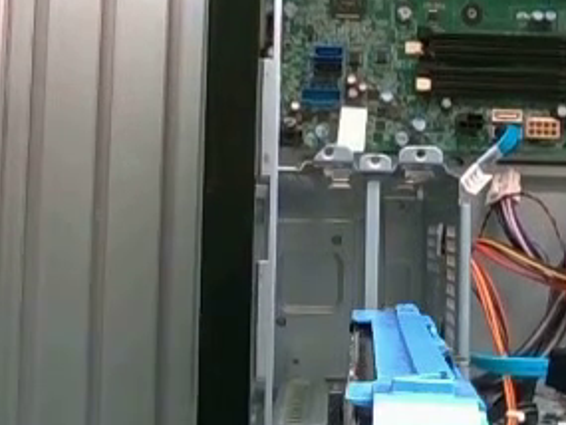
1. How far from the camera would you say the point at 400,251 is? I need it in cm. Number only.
45.8
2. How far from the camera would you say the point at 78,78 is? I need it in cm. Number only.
47.5
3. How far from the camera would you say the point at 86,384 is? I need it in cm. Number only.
47.3
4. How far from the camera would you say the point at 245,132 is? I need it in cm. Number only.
29.2
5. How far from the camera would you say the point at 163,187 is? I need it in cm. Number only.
47.1
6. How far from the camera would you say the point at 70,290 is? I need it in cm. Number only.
47.4
